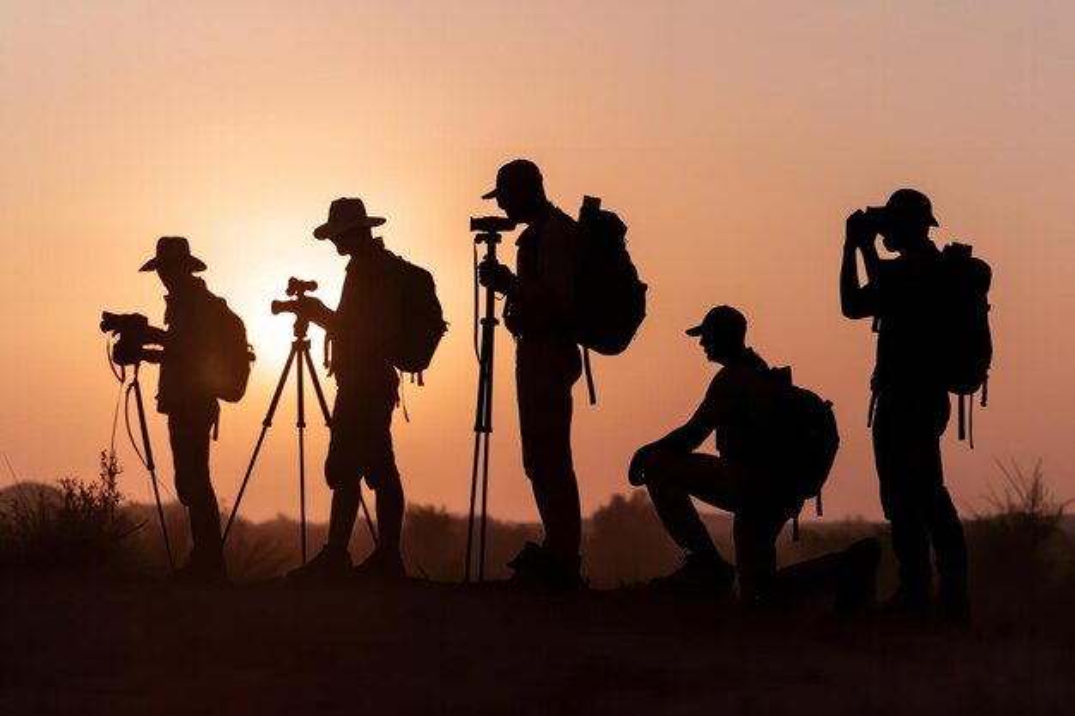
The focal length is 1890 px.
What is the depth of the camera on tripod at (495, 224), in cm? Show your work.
Opposite edges: (469, 224), (516, 224)
Actual size ~ 33.0 cm
Size in the image = 516 - 469 = 47 px
Distance from the camera = focal length * actual size / size in the image = 1890 * 33.0 / 47 = 1327.0 cm
